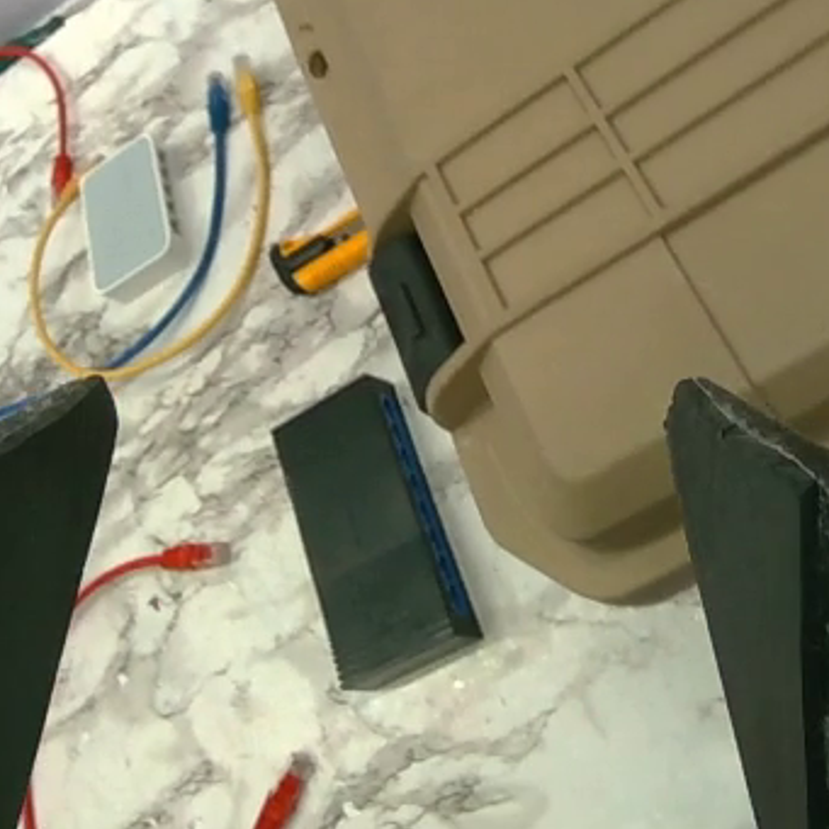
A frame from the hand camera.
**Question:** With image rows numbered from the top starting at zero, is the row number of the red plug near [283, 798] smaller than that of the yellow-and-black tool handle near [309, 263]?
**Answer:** no

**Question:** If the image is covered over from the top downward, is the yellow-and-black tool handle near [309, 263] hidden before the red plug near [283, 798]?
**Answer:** yes

